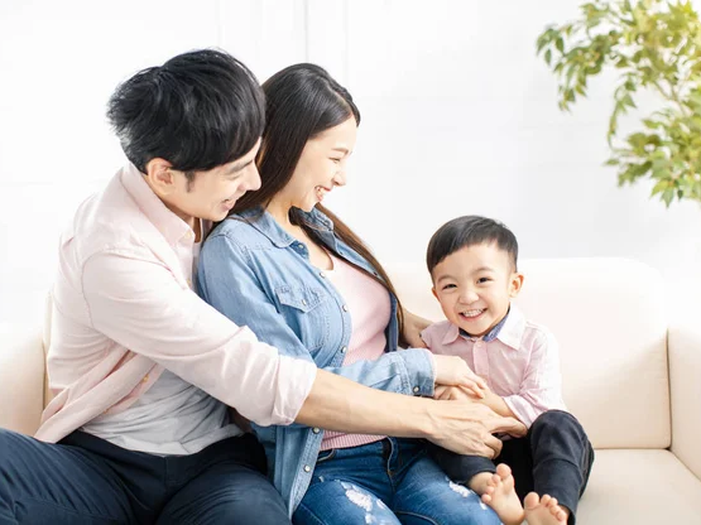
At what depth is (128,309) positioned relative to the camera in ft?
5.01

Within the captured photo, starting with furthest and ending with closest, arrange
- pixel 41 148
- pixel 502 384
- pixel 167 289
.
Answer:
pixel 41 148 > pixel 502 384 > pixel 167 289

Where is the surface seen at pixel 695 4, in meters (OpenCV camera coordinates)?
(1.27, -0.95, 3.31)

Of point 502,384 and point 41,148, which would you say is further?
point 41,148

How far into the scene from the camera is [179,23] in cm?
316

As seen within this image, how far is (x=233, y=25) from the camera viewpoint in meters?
3.18

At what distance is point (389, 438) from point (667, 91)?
2.19 metres

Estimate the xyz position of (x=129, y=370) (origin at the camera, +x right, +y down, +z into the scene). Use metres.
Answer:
(-0.40, 0.19, 1.61)

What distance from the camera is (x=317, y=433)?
1.69m

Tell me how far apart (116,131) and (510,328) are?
901 mm

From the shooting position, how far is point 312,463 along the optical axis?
168 cm

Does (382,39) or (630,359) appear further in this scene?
(382,39)

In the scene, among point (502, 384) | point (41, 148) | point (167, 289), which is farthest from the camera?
point (41, 148)

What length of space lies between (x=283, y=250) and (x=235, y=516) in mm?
553

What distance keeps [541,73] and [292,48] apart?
0.92 meters

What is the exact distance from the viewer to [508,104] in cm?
334

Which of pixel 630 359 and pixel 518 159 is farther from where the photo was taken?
pixel 518 159

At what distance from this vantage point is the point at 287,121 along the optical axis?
69.4 inches

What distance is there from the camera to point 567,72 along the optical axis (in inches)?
119

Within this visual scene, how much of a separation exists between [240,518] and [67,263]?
543mm

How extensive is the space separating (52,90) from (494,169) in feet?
5.34

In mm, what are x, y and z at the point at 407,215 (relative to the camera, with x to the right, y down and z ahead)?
(214, -179, 3389)

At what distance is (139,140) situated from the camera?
1.54m
